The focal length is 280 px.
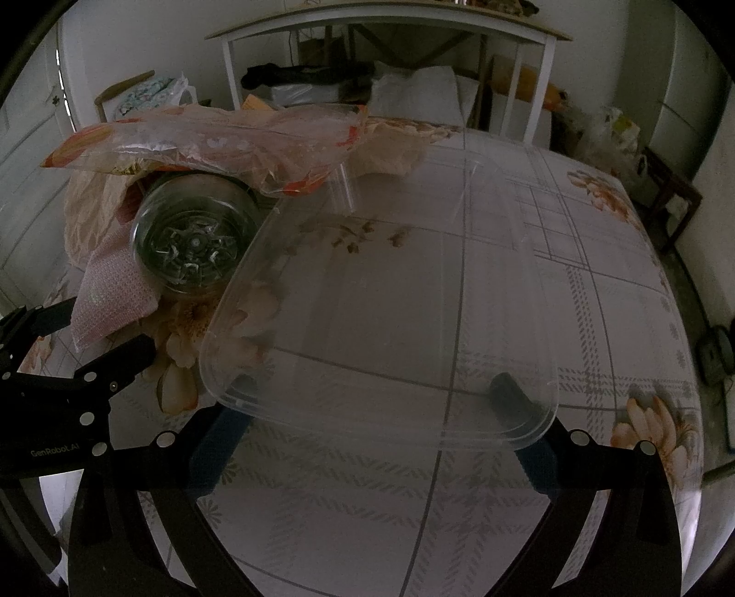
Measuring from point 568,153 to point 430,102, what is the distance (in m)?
0.678

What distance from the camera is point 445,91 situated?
91.8 centimetres

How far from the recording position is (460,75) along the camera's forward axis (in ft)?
2.977

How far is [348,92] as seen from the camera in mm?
811

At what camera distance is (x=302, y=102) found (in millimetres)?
787

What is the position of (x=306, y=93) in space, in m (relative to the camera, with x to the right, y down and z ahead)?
(-0.248, -0.730, 0.761)

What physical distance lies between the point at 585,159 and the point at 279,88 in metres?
1.243

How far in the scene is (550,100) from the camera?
1058 mm

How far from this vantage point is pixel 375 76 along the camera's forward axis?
83.3 centimetres

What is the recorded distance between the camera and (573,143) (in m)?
0.928

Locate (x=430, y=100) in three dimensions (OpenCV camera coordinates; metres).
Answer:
(0.215, -0.837, 0.935)

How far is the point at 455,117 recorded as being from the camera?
3.209ft

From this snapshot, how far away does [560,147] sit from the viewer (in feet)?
3.379

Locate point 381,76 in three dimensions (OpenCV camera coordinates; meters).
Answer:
(0.014, -0.844, 0.805)
